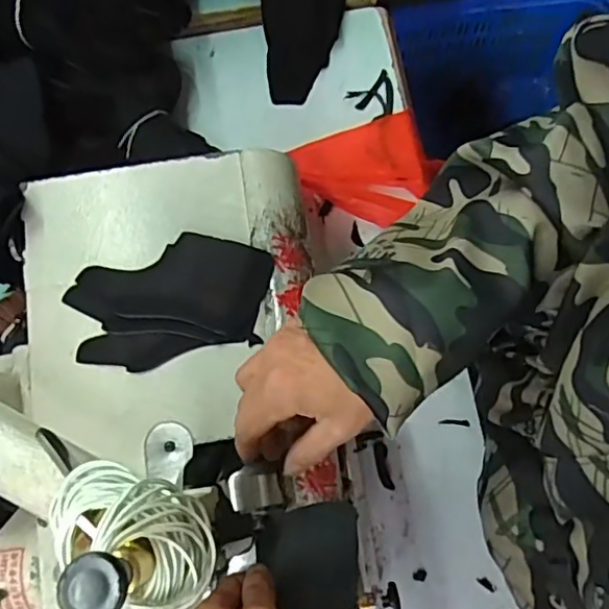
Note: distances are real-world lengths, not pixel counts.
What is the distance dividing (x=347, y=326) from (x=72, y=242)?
0.245 meters

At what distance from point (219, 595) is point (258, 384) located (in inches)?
5.13

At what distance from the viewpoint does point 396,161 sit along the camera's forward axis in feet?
2.065

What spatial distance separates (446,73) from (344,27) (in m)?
0.811

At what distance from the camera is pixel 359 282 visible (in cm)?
37.0

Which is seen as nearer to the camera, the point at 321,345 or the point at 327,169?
the point at 321,345

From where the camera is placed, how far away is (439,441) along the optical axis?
56.8 cm

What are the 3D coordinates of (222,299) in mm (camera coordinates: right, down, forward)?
(-60, -3, 450)

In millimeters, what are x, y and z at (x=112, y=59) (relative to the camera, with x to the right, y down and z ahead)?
(-181, -230, 577)

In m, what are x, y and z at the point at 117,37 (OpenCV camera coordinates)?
(-0.175, -0.251, 0.574)

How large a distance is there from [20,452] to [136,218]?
214 millimetres

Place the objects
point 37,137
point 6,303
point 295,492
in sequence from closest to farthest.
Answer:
point 295,492, point 37,137, point 6,303

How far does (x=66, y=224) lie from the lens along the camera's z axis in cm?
47.9

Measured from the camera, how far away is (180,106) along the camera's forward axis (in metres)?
0.681

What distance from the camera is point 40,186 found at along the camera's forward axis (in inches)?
19.05

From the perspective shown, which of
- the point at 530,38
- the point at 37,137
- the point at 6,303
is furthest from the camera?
the point at 530,38

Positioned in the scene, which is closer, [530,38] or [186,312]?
[186,312]

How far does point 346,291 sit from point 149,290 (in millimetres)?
165

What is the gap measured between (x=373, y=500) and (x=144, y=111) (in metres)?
0.424

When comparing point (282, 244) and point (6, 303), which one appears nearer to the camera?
point (282, 244)

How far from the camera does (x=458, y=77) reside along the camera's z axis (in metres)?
1.414

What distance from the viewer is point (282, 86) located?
647mm

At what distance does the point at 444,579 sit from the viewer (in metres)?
0.546
